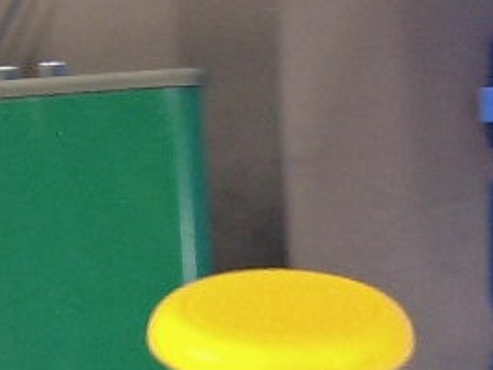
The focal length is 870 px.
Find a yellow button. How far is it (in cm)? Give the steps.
Pixel: (276, 341)
Edges: (149, 343), (413, 343)
Apparent size = 413 - 149 = 264 px
Real size ≈ 4.2 cm
Depth = focal length × real size / apparent size = 870 × 4.2 / 264 = 13.8 cm
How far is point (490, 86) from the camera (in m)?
0.353
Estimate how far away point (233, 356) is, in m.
0.130
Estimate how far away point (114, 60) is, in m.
0.346
